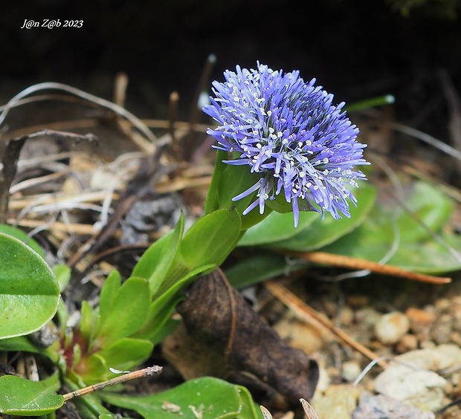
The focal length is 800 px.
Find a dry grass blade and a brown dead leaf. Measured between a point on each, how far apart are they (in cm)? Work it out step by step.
Dry grass blade: pixel (366, 265), depth: about 11.0 cm
Brown dead leaf: pixel (239, 341), depth: about 9.6 cm
Difference in the image plane: about 1.9 cm
Depth difference = 11.0 - 9.6 = 1.4 cm
Total distance = sqrt(difference in the image plane^2 + depth difference^2) = sqrt(1.9^2 + 1.4^2) = 2.4 cm
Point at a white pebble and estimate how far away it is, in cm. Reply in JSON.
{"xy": [392, 327], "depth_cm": 10.9}
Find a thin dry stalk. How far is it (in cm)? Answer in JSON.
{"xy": [317, 319], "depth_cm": 10.9}
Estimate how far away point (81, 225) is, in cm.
11.0
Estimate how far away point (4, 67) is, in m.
0.141
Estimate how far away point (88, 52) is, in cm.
14.5
